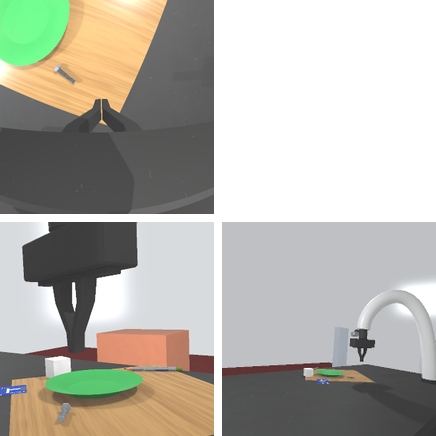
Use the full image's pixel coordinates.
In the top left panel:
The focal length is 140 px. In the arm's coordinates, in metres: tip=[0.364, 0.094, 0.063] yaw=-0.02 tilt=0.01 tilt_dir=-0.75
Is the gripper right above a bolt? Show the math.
Bolt: pixel (63, 73)
Where the gripper would land: (100, 82)
Gap right in the picture ~ -0.059 m
Gap up in the picture ~ 0.017 m
Picture right, in the arm's axes = (cos(yaw), sin(yaw)) = (cos(-0.02), sin(-0.02)) = (1.000, -0.020)
Picture up, in the arm's axes = (-sin(yaw), cos(yaw)) = (0.020, 1.000)
Move = gap right * picture right + gap up * picture up = -0.059 * (1.000, -0.020) + 0.017 * (0.020, 1.000) = (-0.059, 0.018) m
Goal = tip + move = (0.364, 0.094) + (-0.059, 0.018) = (0.305, 0.112) m
Distance to move = sqrt((-0.059)**2 + 0.018**2) = 0.062 m
Lined up (within 0.02 m)? 0.062 >= 0.02, so no
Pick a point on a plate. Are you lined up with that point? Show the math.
Plate: pixel (27, 18)
Where the gripper would land: (100, 82)
Gap right in the picture ~ -0.122 m
Gap up in the picture ~ 0.117 m
Picture right, in the arm's axes = (cos(yaw), sin(yaw)) = (cos(-0.02), sin(-0.02)) = (1.000, -0.020)
Picture up, in the arm's axes = (-sin(yaw), cos(yaw)) = (0.020, 1.000)
Move = gap right * picture right + gap up * picture up = -0.122 * (1.000, -0.020) + 0.117 * (0.020, 1.000) = (-0.120, 0.119) m
Goal = tip + move = (0.364, 0.094) + (-0.120, 0.119) = (0.244, 0.213) m
Distance to move = sqrt((-0.120)**2 + 0.119**2) = 0.169 m
Lined up (within 0.02 m)? 0.169 >= 0.02, so no
